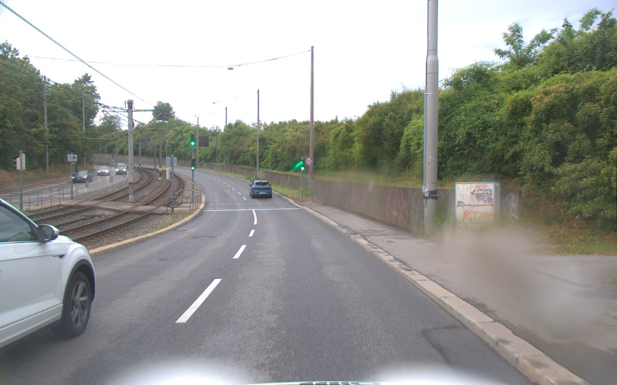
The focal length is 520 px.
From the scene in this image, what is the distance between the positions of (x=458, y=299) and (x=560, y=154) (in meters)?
11.1

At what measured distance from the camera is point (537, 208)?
47.7ft

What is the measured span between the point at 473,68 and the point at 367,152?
14.1m

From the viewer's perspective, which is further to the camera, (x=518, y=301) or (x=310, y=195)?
(x=310, y=195)

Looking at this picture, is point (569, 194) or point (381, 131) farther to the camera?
point (381, 131)

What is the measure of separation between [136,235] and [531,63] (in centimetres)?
1513

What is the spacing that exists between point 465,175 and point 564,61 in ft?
16.4

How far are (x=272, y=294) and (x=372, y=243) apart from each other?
6.34 metres

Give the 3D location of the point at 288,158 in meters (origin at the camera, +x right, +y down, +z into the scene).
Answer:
(-2.65, -3.16, 54.60)

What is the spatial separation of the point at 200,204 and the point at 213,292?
29038 millimetres

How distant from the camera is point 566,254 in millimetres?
10503

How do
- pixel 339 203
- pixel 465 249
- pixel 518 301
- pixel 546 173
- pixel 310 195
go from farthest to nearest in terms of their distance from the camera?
pixel 310 195, pixel 339 203, pixel 546 173, pixel 465 249, pixel 518 301

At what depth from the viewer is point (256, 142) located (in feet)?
246

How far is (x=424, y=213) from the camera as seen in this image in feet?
53.2

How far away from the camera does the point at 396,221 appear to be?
1929 centimetres

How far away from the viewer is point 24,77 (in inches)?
2785

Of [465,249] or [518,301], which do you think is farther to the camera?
[465,249]

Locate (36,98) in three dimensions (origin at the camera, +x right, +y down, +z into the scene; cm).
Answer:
(-3715, -1155, 6958)

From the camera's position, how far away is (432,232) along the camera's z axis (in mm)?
15333

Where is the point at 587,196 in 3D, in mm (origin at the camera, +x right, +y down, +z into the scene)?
(7391, 187, 13979)

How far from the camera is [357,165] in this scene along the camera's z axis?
120ft

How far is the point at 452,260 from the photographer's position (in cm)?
1009

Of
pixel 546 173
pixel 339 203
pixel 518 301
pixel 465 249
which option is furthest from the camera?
pixel 339 203
